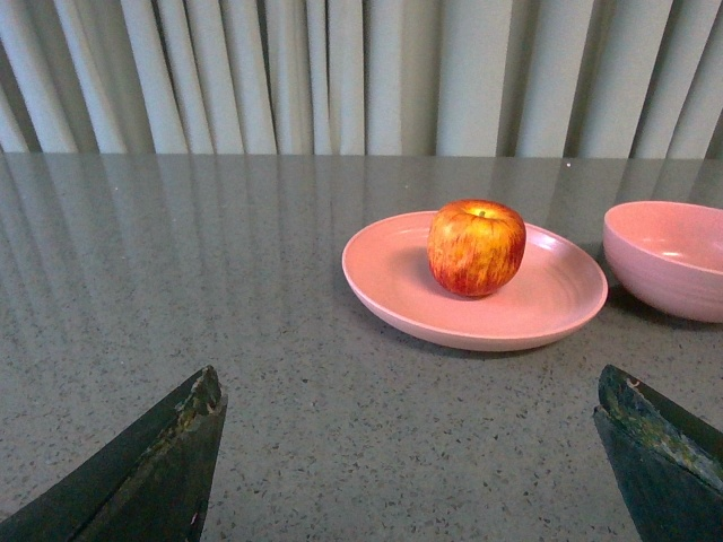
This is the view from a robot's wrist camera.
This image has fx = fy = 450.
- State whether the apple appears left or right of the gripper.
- Right.
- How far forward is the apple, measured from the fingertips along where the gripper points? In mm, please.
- ~193 millimeters.
